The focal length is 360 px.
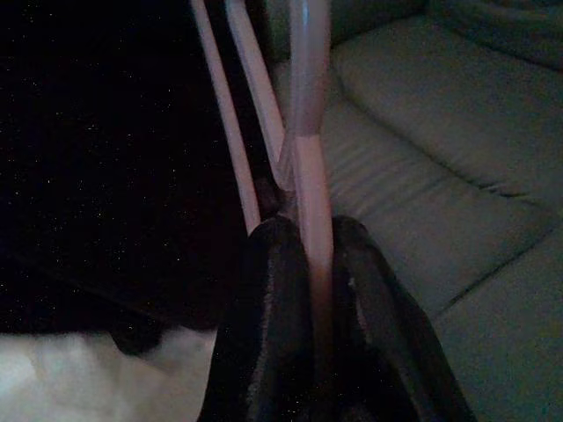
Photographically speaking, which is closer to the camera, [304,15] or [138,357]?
[304,15]

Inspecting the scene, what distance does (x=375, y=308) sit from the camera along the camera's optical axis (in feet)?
0.200

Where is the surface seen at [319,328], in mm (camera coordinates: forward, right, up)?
(70, 7, -24)

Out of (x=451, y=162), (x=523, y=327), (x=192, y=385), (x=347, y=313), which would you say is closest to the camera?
(x=347, y=313)

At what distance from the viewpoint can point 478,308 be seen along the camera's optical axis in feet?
1.195

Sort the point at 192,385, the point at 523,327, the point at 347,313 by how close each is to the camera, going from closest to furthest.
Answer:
the point at 347,313, the point at 523,327, the point at 192,385

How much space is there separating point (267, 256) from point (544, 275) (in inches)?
16.45

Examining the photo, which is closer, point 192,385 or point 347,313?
point 347,313

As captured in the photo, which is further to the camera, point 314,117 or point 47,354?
point 47,354

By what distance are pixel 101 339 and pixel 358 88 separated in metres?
0.834

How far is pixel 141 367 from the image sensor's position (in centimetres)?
80.6

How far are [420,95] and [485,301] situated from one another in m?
0.344

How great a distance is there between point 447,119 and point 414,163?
3.88 inches

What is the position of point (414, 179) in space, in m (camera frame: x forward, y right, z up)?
(0.472, 0.178, 0.036)

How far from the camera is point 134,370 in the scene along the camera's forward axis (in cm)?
80.5

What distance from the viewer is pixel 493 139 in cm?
48.9

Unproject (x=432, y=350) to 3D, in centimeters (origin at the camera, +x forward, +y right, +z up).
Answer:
(5.9, 2.5, -2.4)

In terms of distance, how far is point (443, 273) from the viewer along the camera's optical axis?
0.388 meters

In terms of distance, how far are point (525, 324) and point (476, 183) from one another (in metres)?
0.186

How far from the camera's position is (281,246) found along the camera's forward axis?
7.1 centimetres

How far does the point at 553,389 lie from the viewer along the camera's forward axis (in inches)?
12.39

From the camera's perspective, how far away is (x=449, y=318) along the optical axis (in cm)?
36.8

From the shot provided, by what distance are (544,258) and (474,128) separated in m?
0.208
